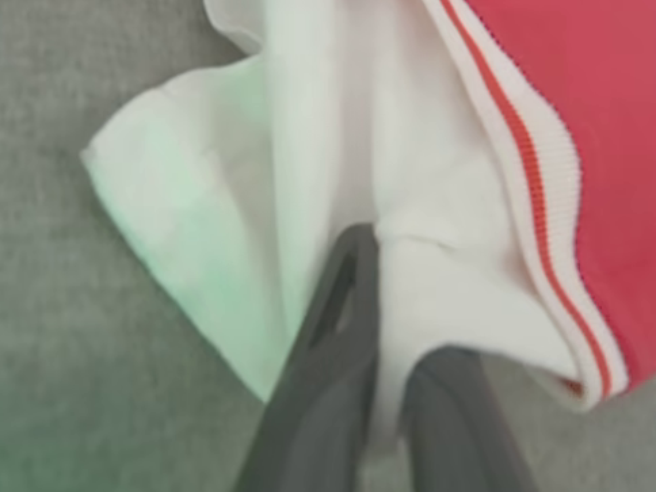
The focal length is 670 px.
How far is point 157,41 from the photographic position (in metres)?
0.131

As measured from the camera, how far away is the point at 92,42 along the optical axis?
0.124 meters

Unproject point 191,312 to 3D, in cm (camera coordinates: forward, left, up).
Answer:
(11.8, 2.2, -1.1)

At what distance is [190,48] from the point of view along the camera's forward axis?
0.134 m

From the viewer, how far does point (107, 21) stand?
0.415ft

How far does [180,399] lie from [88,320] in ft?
0.065

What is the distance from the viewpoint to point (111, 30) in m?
0.126

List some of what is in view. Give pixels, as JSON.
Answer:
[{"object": "white sleeve", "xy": [203, 206]}]

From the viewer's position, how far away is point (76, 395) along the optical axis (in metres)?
0.110

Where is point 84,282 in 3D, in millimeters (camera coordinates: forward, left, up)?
(114, 39, -5)

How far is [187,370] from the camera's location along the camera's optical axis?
120 millimetres

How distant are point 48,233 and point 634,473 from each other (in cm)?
16.1

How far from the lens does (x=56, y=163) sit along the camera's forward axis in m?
0.115

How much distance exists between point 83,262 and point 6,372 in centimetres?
1.9

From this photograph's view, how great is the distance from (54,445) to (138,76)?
64 millimetres
